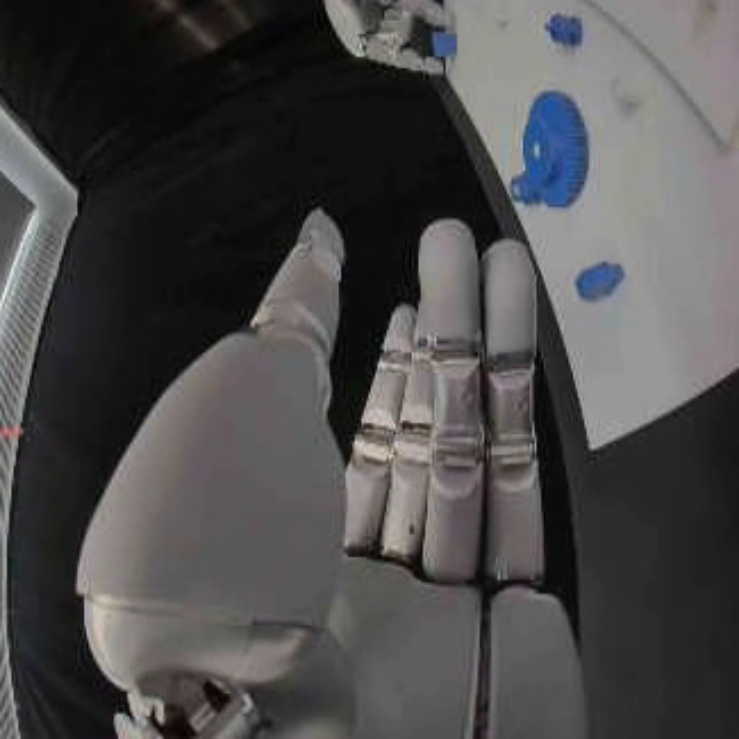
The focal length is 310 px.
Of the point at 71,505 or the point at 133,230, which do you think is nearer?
the point at 71,505

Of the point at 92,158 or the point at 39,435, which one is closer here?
the point at 39,435

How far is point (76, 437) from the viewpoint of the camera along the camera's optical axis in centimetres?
68.4

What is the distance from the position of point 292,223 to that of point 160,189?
682 millimetres

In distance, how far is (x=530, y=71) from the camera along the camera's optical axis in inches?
6.83

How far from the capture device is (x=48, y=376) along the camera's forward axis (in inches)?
29.90

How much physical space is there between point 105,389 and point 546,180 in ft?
3.59

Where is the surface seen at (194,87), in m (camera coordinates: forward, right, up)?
(1.070, -0.774, 1.082)

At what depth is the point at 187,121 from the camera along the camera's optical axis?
3.758ft

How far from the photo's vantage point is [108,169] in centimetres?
109.2

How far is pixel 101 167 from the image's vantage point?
1.07m

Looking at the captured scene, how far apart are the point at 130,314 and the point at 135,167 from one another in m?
0.78

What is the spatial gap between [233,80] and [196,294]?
0.96m

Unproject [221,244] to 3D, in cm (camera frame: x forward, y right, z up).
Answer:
(87.2, -45.6, 32.1)

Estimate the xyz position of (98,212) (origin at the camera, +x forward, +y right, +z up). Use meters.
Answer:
(1.022, -1.247, 0.615)

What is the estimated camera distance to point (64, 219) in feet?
3.25

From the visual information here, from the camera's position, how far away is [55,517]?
0.60 metres

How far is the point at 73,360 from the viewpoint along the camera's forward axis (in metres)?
0.78

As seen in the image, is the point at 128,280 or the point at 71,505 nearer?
the point at 71,505

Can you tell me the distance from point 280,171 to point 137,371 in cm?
70.3

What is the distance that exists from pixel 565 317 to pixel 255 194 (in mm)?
986
